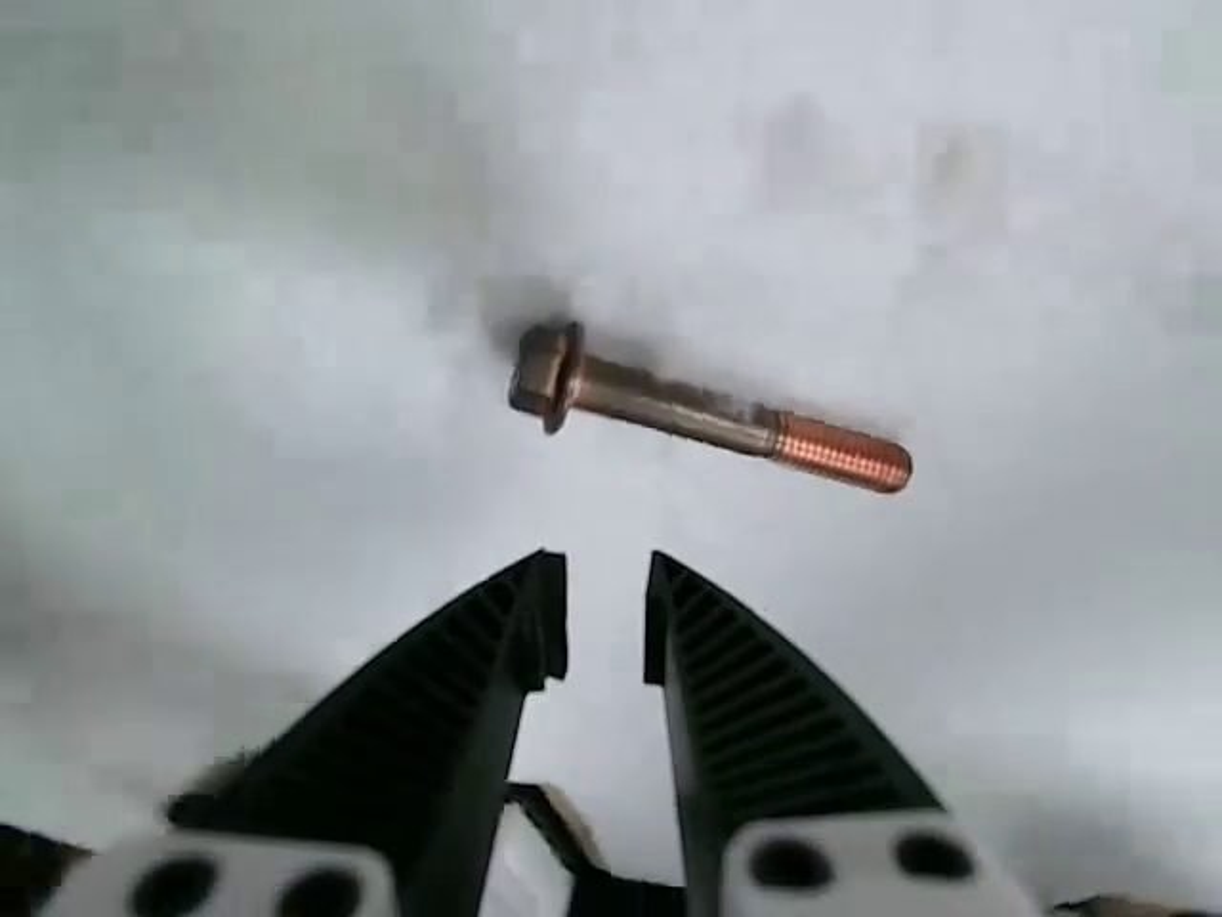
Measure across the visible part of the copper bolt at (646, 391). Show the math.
Real size ≈ 7.3 cm
Opposite edges: (514, 368), (875, 433)
Size in the image = √((875 - 514)² + (433 - 368)²) = 367 px
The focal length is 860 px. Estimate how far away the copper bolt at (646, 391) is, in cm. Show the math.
Depth = focal length × real size / size in the image = 860 × 7.3 / 367 = 17.1 cm
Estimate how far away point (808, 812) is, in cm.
8.3
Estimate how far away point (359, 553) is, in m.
0.20
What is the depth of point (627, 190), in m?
0.15
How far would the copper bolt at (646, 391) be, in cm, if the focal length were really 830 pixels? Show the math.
Depth = focal length × real size / size in the image = 830 × 7.3 / 367 = 16.5 cm
